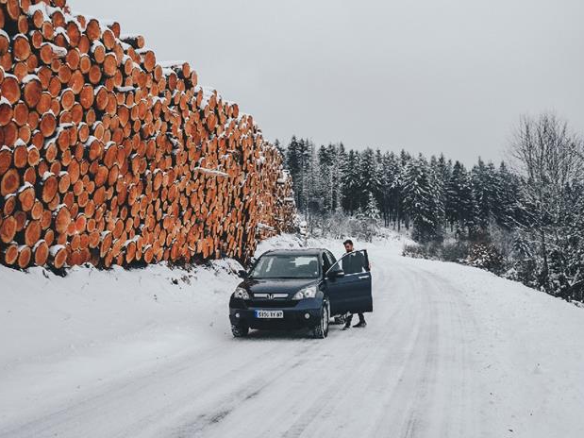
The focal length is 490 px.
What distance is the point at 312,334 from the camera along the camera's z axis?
879 centimetres

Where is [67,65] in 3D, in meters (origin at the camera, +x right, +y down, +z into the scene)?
(-3.34, -2.28, 7.33)

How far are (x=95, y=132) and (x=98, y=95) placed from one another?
608 mm

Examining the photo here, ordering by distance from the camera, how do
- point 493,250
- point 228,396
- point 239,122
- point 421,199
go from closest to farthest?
point 228,396 → point 239,122 → point 493,250 → point 421,199

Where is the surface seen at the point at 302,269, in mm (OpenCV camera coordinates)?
(201, 976, 9483)

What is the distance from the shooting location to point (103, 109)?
832cm

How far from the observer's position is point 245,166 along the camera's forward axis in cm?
1518

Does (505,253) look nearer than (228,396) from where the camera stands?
No

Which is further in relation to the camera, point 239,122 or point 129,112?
point 239,122

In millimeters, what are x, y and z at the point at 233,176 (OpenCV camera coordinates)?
(-1697, -1218, 14253)

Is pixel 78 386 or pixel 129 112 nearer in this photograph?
pixel 78 386

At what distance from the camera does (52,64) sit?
7.02m

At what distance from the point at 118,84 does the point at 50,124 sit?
1897 mm

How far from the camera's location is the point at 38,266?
23.3 ft

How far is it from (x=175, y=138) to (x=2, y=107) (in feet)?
15.5

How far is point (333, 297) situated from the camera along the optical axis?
944 centimetres

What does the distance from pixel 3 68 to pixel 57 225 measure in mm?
2300

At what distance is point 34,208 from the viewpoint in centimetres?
689

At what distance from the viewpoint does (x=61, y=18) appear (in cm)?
721

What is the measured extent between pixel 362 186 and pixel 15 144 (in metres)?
73.1

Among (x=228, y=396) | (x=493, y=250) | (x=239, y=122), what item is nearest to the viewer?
(x=228, y=396)

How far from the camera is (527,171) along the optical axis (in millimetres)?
27921

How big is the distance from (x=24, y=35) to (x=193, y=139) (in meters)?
5.48
